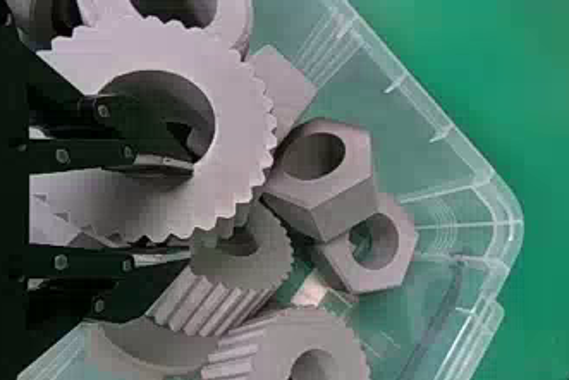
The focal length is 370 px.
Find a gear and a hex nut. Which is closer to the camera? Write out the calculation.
Gear: at (296, 348), depth ≈ 22.1 cm
Hex nut: at (318, 186), depth ≈ 26.8 cm
Compare the depths: 22.1 < 26.8
Closer: gear
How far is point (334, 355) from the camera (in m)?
0.241
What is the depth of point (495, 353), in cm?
44.5
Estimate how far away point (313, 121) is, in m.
0.303
